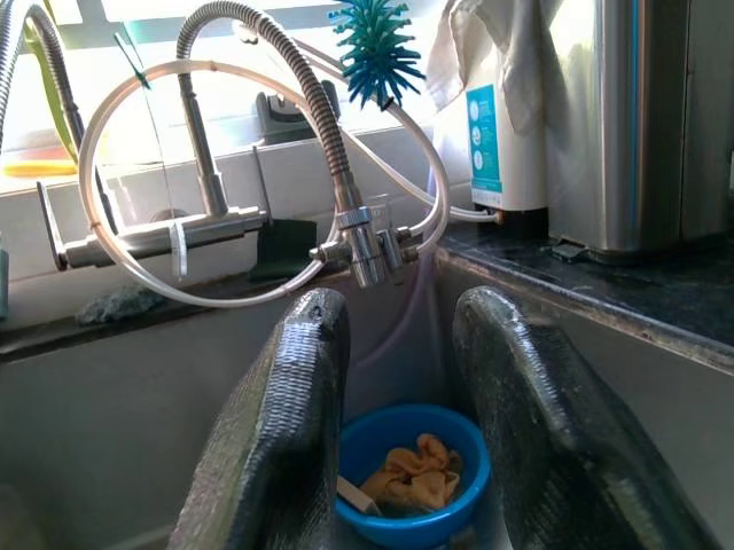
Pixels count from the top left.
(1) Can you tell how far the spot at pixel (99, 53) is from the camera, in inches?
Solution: I'd say 16.6 inches.
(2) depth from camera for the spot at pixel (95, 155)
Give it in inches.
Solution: Roughly 15.0 inches from the viewpoint.
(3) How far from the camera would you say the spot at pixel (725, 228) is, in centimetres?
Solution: 35.4 centimetres or so.
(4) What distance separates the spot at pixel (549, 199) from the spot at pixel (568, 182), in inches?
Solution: The distance is about 1.3 inches.
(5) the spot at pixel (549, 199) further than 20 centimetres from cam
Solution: yes
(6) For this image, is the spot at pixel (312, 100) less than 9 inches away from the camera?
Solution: no
